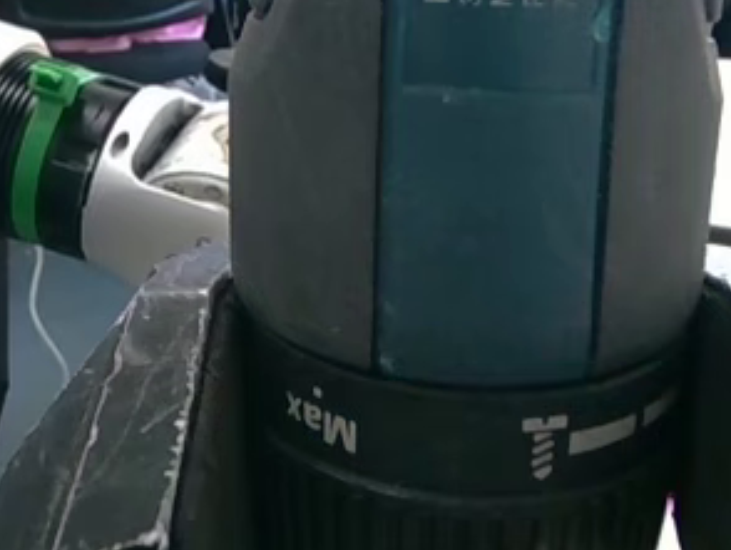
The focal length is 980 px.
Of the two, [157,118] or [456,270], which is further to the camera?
[157,118]

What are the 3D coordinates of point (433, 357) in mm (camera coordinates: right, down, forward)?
(5, 6, 70)

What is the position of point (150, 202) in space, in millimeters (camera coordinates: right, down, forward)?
(-59, -20, 266)

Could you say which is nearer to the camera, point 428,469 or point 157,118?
point 428,469

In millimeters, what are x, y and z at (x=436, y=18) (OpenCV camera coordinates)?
(5, -16, 61)

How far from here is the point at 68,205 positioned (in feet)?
0.918

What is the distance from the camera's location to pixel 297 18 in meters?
0.065

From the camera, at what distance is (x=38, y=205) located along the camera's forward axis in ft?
0.929

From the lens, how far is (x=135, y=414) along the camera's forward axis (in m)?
0.067

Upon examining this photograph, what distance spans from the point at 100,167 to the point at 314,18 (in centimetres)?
22.0

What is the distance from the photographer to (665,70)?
0.065 meters

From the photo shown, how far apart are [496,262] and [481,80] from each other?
0.042 feet

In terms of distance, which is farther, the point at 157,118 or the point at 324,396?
the point at 157,118

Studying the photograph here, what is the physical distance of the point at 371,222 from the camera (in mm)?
67

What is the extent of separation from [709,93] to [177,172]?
0.687ft

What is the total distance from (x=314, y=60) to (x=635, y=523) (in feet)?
0.153

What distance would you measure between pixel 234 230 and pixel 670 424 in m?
0.038

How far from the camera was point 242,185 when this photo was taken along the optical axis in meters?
0.075

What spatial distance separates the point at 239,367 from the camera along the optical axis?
8.1 centimetres

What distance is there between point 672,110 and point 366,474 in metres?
0.035

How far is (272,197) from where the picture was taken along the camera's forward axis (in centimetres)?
7.2
